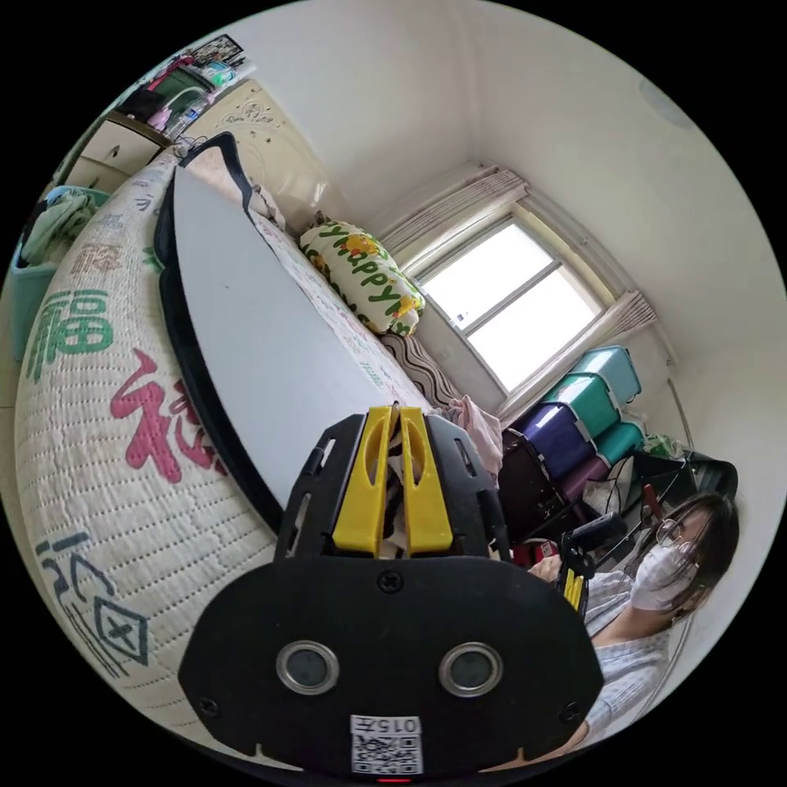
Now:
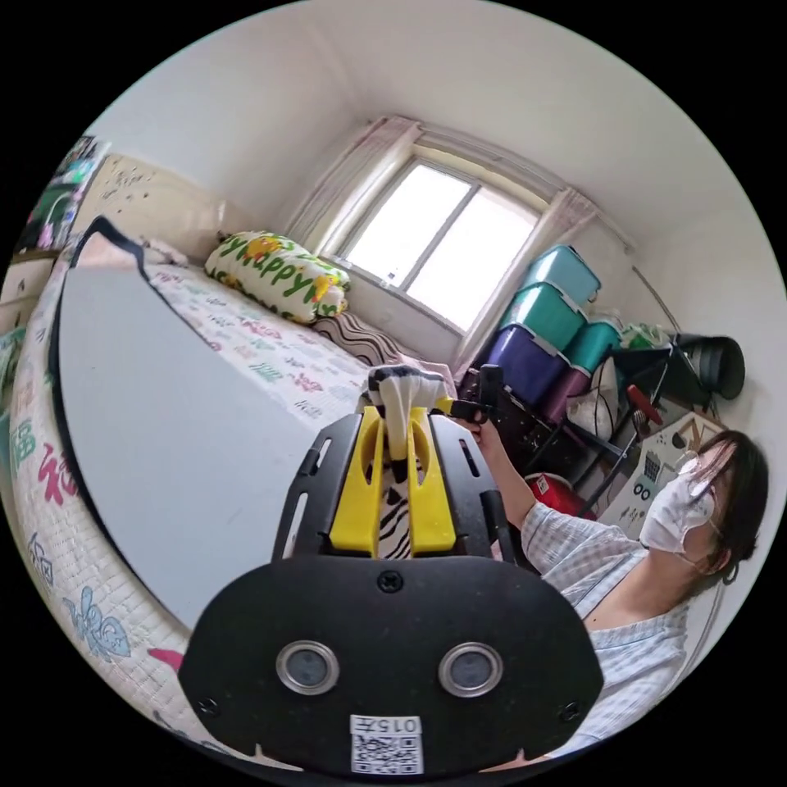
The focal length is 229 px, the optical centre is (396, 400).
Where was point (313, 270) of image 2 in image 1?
[402, 288]
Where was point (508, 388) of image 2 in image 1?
[541, 457]
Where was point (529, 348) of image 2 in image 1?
[568, 428]
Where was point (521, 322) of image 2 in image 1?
[569, 403]
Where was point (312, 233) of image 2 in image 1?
[402, 251]
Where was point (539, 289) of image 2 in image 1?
[590, 379]
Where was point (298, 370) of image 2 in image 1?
[389, 380]
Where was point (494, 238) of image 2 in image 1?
[559, 316]
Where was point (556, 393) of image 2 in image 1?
[577, 473]
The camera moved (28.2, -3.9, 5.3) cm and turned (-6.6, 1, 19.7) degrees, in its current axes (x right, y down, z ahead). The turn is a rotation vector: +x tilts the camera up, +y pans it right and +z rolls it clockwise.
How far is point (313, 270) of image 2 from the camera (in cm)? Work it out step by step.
Match in image 1: (402, 288)
Lens distortion: too large to triangulate
Estimated depth ≈ 134.1 cm
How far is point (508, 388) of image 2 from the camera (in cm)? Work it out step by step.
Match in image 1: (541, 457)
Lens distortion: too large to triangulate
Estimated depth ≈ 119.8 cm
